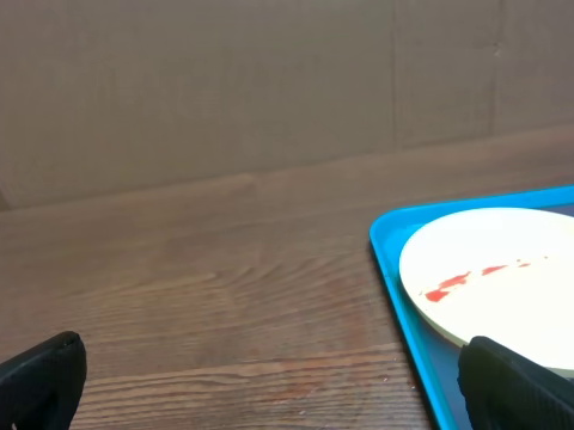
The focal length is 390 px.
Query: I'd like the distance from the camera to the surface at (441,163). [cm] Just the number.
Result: 54.1
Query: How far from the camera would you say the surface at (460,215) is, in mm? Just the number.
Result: 385
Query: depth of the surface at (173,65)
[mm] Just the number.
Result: 552
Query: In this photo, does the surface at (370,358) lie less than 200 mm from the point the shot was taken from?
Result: No
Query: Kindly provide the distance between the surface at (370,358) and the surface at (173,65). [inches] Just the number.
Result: 18.6
